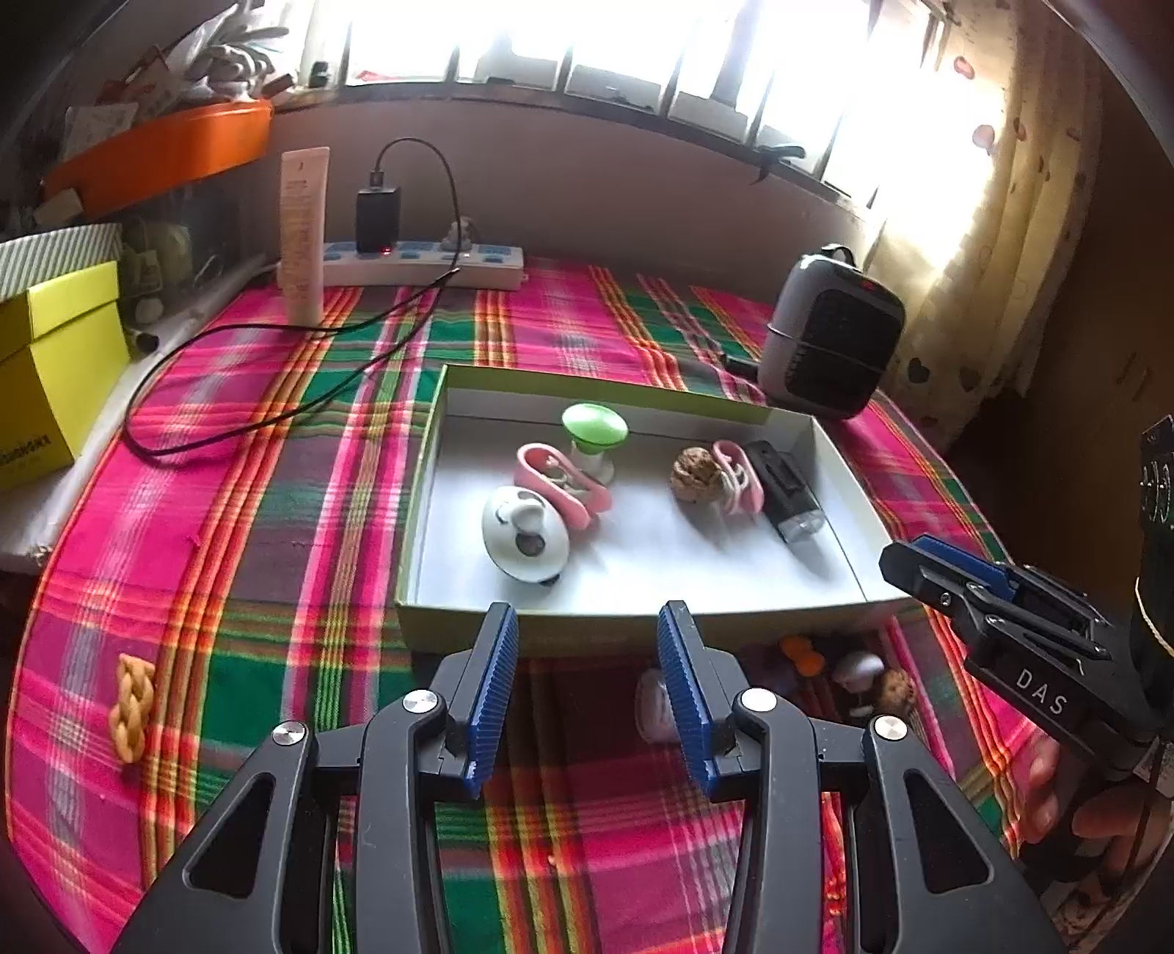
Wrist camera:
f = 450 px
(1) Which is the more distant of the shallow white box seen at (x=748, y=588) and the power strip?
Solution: the power strip
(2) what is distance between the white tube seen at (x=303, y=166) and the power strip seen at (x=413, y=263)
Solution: 16.0 cm
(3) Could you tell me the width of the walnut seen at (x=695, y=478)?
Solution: 2.6 cm
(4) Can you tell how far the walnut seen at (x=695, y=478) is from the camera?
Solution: 22.4 cm
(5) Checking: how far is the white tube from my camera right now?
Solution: 20.7 cm
